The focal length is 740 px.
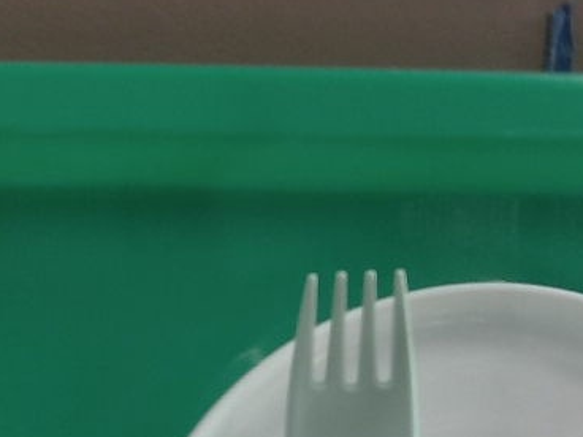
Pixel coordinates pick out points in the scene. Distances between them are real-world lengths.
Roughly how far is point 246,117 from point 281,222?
0.130ft

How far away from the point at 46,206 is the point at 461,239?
112 millimetres

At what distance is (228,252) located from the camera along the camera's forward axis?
7.82 inches

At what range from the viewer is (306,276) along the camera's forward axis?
200 millimetres

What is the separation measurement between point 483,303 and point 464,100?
0.174 feet

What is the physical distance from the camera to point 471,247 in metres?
0.202

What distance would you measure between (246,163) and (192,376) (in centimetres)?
6.0

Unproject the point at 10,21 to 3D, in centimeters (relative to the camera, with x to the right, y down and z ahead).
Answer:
(-7.3, -5.1, 19.7)

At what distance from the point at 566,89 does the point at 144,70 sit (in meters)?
0.096

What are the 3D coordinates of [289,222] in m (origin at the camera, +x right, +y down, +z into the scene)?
(-0.001, 0.001, 0.199)

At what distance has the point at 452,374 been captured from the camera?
196mm

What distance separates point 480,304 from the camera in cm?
18.9

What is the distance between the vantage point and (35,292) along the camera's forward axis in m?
0.196

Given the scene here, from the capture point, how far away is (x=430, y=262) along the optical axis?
202 mm

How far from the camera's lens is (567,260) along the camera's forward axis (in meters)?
0.203

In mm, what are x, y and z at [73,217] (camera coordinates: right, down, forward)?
(-58, 0, 197)

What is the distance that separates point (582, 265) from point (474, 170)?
0.148 ft

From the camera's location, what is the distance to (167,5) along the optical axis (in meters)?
0.199
